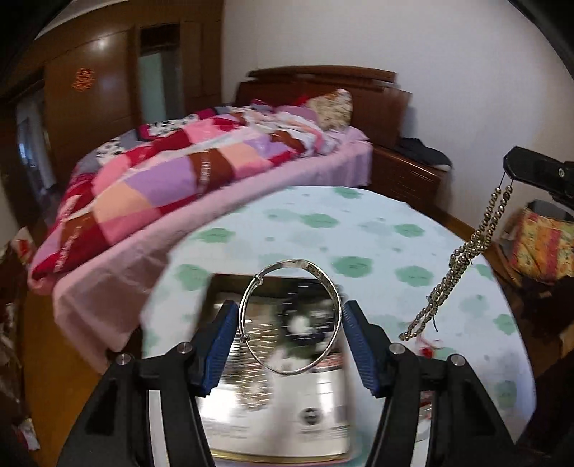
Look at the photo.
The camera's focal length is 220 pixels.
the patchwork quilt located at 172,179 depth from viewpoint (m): 0.683
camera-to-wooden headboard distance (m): 1.501
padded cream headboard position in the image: Padded cream headboard not found
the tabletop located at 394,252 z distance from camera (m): 0.353
